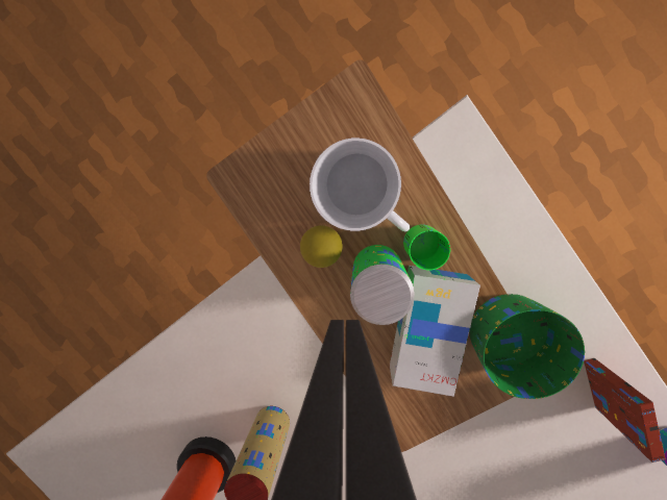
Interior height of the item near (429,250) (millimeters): 54
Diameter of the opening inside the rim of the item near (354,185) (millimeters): 84
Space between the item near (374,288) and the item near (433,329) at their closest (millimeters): 8
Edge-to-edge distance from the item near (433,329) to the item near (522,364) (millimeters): 15
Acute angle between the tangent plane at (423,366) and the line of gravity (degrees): 90
